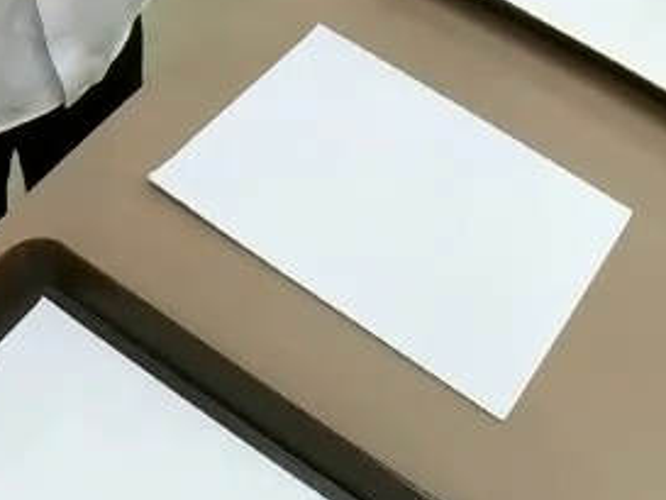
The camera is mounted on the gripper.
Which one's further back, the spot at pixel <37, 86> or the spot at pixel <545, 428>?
spot at pixel <37, 86>

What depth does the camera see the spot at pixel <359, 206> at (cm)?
62.8

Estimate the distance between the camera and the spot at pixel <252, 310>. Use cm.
57.3

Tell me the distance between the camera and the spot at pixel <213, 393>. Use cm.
53.2

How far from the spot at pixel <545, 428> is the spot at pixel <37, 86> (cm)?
53.8

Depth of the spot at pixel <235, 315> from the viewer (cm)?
57.0

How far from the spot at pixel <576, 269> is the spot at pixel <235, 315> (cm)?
24.8

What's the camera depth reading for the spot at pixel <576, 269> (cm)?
62.3

